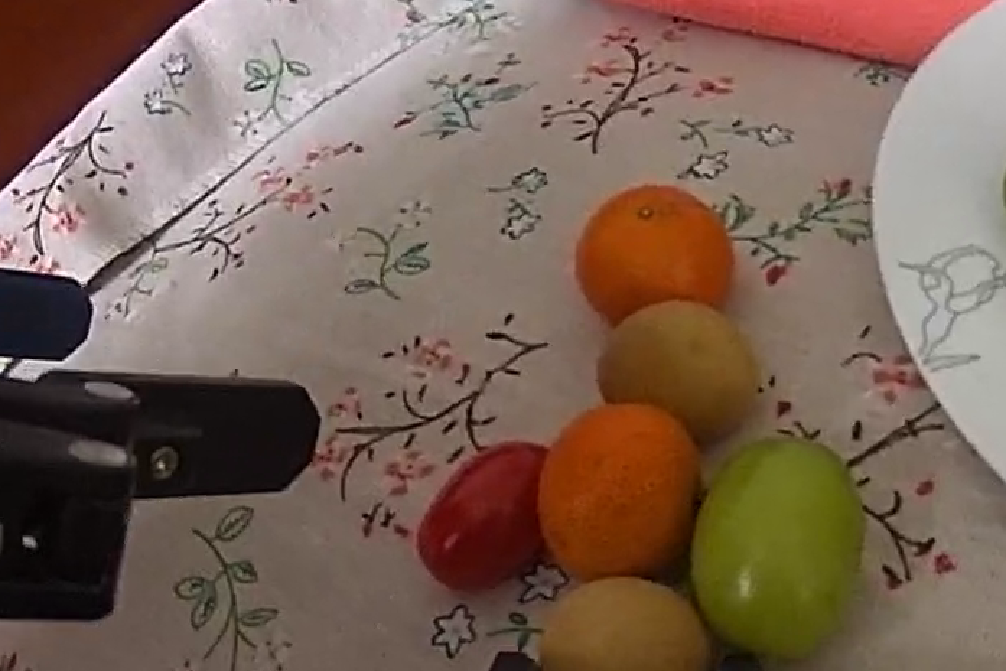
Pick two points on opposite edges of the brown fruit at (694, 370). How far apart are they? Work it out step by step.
Physical size ~ 2.9 cm
Edge pixels: (612, 331), (755, 400)
Size in pixels = sqrt((755 - 612)**2 + (400 - 331)**2) = 159 px
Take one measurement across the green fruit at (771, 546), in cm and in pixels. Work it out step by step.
Physical size ~ 2.7 cm
Edge pixels: (694, 531), (862, 565)
Size in pixels = sqrt((862 - 694)**2 + (565 - 531)**2) = 171 px
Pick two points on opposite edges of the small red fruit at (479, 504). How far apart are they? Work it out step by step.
Physical size ~ 2.6 cm
Edge pixels: (476, 592), (482, 451)
Size in pixels = sqrt((482 - 476)**2 + (592 - 451)**2) = 141 px
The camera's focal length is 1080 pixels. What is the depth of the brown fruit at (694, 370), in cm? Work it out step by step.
Distance = focal length * physical size / size in pixels = 1080 * 2.9 / 159 = 19.7 cm
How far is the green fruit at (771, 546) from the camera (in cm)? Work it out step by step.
Distance = focal length * physical size / size in pixels = 1080 * 2.7 / 171 = 17.1 cm
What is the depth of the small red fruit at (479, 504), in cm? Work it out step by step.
Distance = focal length * physical size / size in pixels = 1080 * 2.6 / 141 = 19.9 cm
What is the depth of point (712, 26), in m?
0.297
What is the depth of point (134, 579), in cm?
22.7
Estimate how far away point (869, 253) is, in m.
0.224
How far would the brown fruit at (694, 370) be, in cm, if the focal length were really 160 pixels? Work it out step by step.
Distance = focal length * physical size / size in pixels = 160 * 2.9 / 159 = 2.9 cm
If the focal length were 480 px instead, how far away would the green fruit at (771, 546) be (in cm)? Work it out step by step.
Distance = focal length * physical size / size in pixels = 480 * 2.7 / 171 = 7.6 cm
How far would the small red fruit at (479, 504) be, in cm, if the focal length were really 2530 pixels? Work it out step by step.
Distance = focal length * physical size / size in pixels = 2530 * 2.6 / 141 = 46.7 cm
